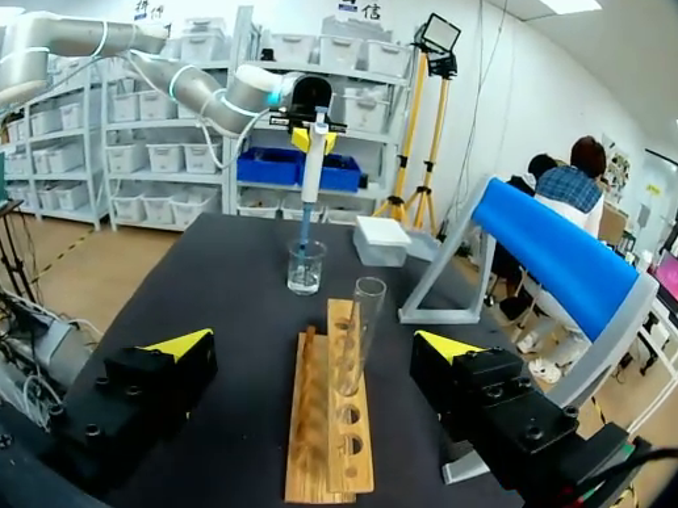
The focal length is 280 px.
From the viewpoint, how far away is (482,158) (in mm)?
2388

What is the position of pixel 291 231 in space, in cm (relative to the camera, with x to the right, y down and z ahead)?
(-12.4, -5.8, 70.8)

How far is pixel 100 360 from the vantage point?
25.8 centimetres

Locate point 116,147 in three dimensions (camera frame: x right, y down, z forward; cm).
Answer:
(-172.9, -81.6, 152.9)

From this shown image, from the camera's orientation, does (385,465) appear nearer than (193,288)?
Yes

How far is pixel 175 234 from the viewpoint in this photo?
2.032 meters

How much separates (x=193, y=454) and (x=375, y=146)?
2.437 meters

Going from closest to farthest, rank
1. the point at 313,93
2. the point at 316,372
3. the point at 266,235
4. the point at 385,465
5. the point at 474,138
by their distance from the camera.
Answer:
the point at 385,465, the point at 316,372, the point at 313,93, the point at 266,235, the point at 474,138

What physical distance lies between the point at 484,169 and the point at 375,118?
4.752 ft

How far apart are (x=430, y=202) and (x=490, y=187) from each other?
1888 millimetres

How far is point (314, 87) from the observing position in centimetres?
40.1

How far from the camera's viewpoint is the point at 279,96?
1.759 feet

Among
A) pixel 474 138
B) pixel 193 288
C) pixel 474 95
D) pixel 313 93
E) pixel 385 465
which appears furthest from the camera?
pixel 474 138

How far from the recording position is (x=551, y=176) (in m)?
0.992

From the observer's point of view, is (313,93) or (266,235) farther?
(266,235)

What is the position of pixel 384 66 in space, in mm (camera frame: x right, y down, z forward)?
(328, -1231, 1517)

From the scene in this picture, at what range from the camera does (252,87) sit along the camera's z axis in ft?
1.587

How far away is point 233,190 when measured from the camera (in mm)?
1862

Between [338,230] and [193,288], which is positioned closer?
[193,288]

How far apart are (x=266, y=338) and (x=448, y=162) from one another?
2497 millimetres

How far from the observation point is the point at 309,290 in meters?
0.491

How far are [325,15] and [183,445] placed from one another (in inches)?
103.32

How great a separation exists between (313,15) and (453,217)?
231.2cm
